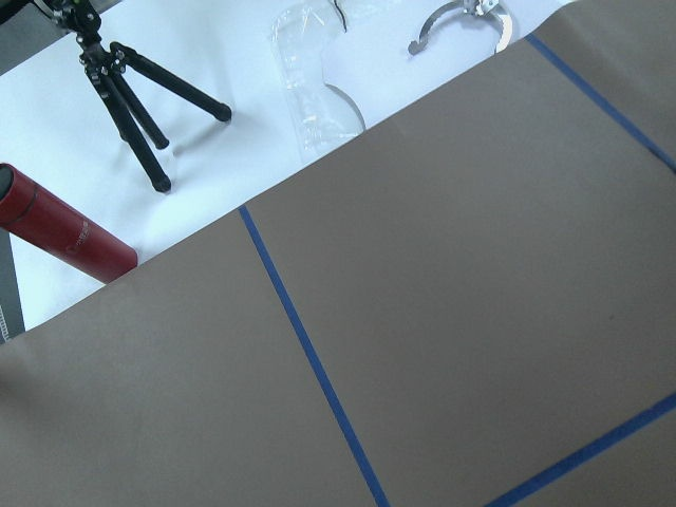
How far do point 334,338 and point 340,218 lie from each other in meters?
0.138

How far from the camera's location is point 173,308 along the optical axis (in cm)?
55.7

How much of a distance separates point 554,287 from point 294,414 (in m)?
0.276

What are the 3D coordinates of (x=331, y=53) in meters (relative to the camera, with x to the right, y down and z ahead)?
(-0.012, -0.330, 0.798)

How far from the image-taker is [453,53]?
0.735 metres

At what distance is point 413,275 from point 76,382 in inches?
15.45

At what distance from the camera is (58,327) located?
0.585 metres

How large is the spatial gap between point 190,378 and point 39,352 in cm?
20.6

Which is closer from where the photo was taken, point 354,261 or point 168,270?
point 354,261

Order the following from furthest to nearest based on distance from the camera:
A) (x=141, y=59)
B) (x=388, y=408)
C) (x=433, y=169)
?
(x=141, y=59), (x=433, y=169), (x=388, y=408)

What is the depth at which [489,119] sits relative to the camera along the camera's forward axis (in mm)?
557

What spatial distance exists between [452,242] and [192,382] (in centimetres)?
30.8

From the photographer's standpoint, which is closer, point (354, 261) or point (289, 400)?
point (289, 400)

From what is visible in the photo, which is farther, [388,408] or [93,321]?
[93,321]

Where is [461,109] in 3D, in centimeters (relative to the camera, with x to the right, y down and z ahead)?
(14.3, -17.1, 57.2)

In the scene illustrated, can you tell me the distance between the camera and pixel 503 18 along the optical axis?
728mm

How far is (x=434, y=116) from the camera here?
577 mm

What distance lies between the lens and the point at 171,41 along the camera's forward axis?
0.913m

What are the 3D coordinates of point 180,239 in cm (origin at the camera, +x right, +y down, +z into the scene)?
(-23.4, -2.5, 72.6)

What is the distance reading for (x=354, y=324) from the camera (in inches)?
19.61

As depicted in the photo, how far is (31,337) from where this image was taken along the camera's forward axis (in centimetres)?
58.9

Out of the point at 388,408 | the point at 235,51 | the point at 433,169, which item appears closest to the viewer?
the point at 388,408

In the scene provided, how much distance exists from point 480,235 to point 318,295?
179mm
